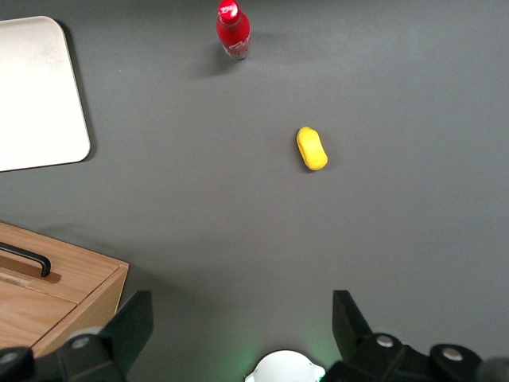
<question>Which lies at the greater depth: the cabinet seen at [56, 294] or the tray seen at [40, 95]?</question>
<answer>the tray</answer>
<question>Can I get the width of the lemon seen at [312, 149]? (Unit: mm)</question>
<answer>roughly 43 mm</answer>
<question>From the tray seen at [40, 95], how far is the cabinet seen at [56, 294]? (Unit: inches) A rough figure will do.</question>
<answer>roughly 15 in</answer>
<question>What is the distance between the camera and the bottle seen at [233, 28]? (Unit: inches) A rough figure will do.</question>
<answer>roughly 17 in</answer>
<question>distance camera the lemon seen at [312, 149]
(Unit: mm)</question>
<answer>roughly 558 mm</answer>
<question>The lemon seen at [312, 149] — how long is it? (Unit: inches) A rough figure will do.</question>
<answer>roughly 3 in</answer>
